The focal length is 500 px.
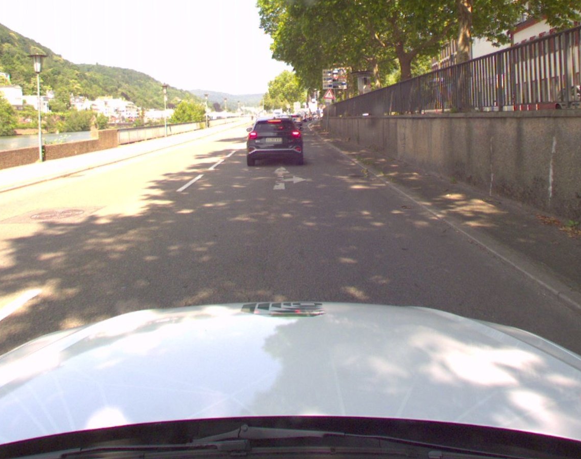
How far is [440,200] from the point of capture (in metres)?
8.20

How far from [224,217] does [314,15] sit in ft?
68.7

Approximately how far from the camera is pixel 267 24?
39307mm

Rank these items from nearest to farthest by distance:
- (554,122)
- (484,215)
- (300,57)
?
(554,122), (484,215), (300,57)

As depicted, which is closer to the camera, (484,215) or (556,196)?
(556,196)

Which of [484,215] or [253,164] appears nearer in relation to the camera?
[484,215]

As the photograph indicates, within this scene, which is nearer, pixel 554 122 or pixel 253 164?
pixel 554 122

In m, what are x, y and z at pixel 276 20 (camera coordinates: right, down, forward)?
(-1.19, -17.44, 39.98)

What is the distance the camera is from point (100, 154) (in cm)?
2232

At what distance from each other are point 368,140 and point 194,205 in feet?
43.5

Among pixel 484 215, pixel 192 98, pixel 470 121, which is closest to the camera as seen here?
pixel 484 215

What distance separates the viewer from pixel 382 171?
1206 cm

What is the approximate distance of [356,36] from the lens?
123 ft

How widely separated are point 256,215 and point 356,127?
17.1m

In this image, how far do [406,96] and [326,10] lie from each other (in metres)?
13.1

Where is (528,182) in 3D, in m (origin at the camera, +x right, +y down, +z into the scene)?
(3.37, -0.67, 7.21)

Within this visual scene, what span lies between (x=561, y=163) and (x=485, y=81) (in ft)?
9.26

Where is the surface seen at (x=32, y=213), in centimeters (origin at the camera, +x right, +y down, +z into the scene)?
(-452, -28, 871)

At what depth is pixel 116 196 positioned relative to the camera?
994 cm

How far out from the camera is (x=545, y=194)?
6767 millimetres

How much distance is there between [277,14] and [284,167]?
27.3 metres

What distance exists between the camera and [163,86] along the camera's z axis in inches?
1521

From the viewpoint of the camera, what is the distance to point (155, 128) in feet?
122
